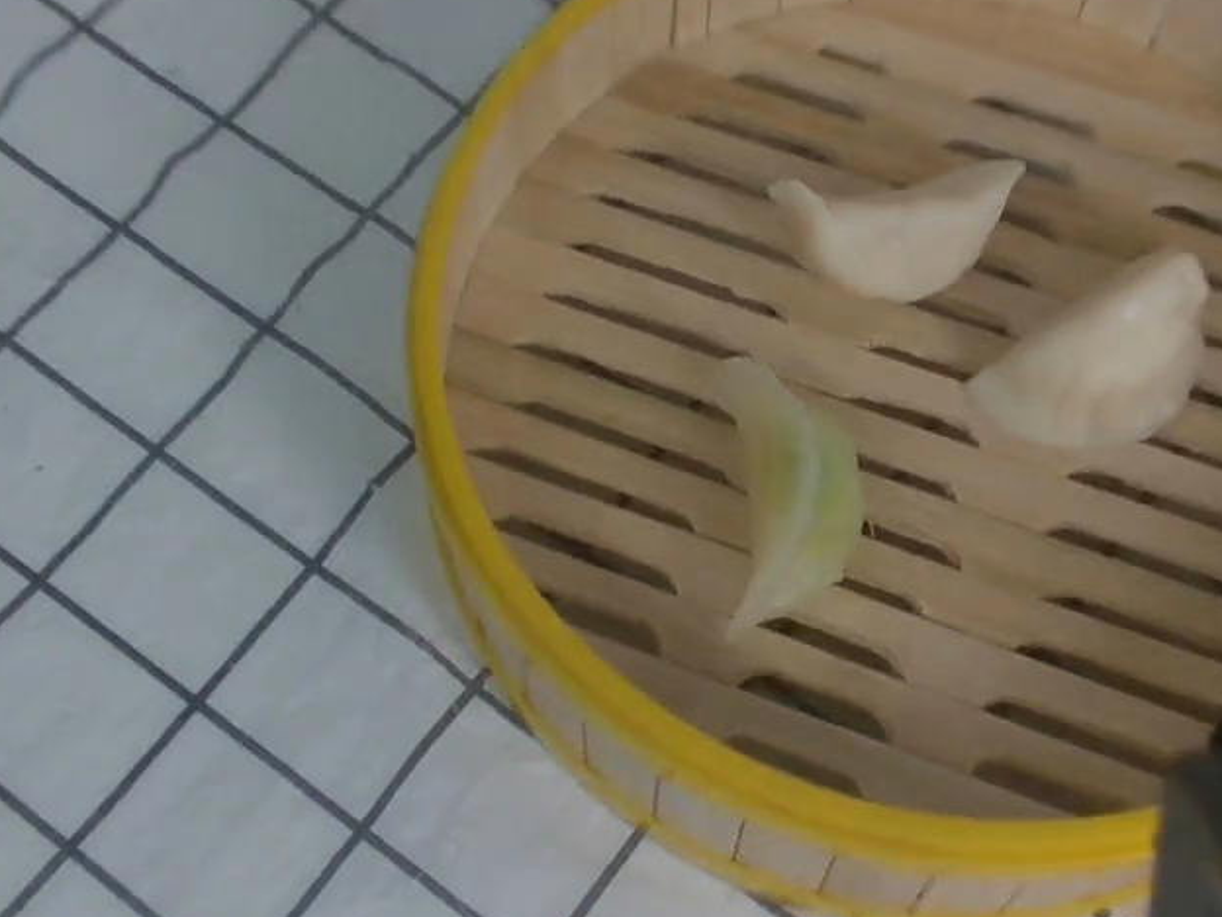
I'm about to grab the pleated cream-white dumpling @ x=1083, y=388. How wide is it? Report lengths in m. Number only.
0.047
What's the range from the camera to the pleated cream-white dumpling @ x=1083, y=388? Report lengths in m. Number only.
0.376
